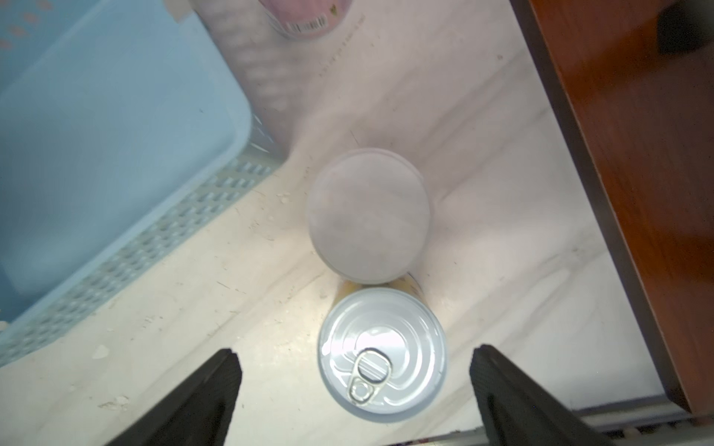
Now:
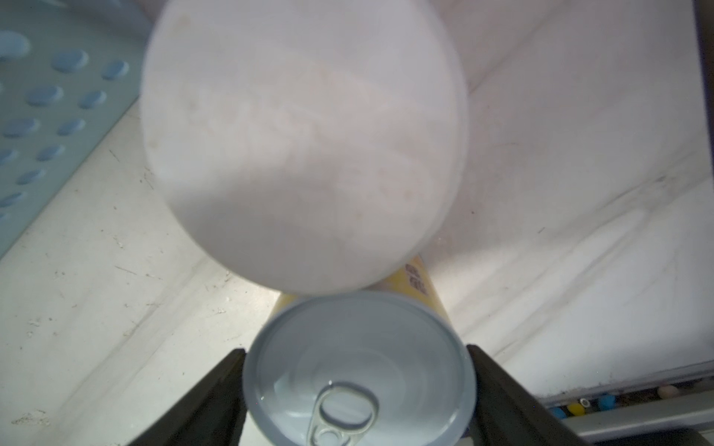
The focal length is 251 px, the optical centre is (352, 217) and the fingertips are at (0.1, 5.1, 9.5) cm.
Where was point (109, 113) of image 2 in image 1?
[247, 190]
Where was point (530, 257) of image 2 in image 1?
[496, 297]
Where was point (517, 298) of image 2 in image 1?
[490, 328]
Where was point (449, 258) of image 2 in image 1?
[441, 293]
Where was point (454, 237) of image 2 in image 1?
[443, 278]
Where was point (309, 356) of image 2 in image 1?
[354, 330]
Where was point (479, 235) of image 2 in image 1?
[460, 279]
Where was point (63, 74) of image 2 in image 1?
[237, 172]
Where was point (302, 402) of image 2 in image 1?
[347, 361]
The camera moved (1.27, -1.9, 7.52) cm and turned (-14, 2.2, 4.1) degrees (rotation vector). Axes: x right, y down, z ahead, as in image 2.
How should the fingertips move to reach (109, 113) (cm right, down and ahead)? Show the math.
In image 1: (247, 190)
Lens distortion: small
Corrected for the turn = (247, 190) rotated by (14, -2.2, -4.1) degrees = (225, 133)
Parallax in x = 225 - 109 = 116 px
Pixels from centre = 225 - 352 = -127 px
Depth = (focal length * move right - pixels from centre * move ahead) / parallax = (251 * 1.27 - (-127) * 7.52) / 116 = (318.77 - (-955.04)) / 116 = 1273.81 / 116 = 11.0 cm
Right of the camera ~ -10.7 cm
Down from the camera ~ -4.2 cm
Offset = (right, down, depth) - fingertips = (-10.7, -4.2, 11.0) - (0.1, 5.1, 9.5) = (-10.8, -9.3, 1.5) cm
Between the fingers? no
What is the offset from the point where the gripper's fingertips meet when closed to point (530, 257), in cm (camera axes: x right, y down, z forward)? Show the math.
In image 1: (496, 297)
Lens distortion: small
Corrected for the turn = (496, 297) rotated by (14, -2.2, -4.1) degrees = (481, 223)
Parallax in x = 481 - 530 = -49 px
Pixels from centre = 481 - 352 = 129 px
Depth = (focal length * move right - pixels from centre * move ahead) / parallax = (251 * 1.27 - 129 * 7.52) / (-49) = (318.77 - 970.08) / (-49) = -651.31 / (-49) = 13.3 cm
Right of the camera = (x - centre x) * depth / focal length = (530 - 352) * 13.3 / 251 = 9.4 cm
Down from the camera = (y - centre y) * depth / focal length = (257 - 217) * 13.3 / 251 = 2.1 cm
Offset = (right, down, depth) - fingertips = (9.4, 2.1, 13.3) - (0.1, 5.1, 9.5) = (9.3, -3.0, 3.8) cm
Between the fingers? no
